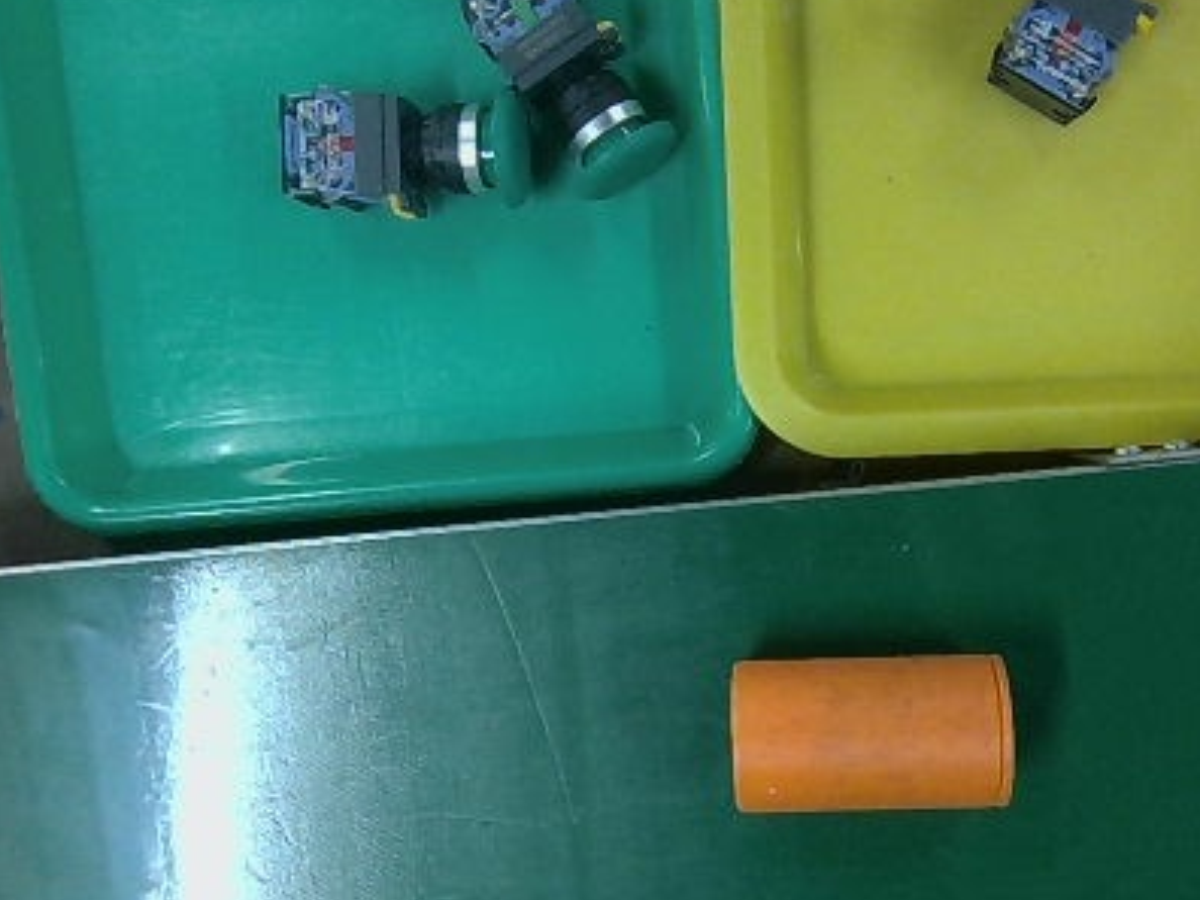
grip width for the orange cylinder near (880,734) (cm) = 4.5
